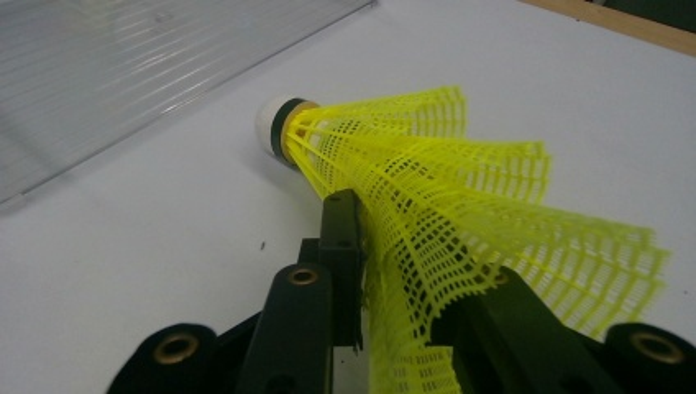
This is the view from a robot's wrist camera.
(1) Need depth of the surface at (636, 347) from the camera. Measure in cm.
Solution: 5.2 cm
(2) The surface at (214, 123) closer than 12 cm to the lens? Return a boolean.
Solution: false
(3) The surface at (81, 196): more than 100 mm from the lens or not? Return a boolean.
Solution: true
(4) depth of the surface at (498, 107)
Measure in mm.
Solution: 190 mm
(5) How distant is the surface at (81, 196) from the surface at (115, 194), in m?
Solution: 0.013 m
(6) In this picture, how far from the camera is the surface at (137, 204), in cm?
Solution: 14.0 cm
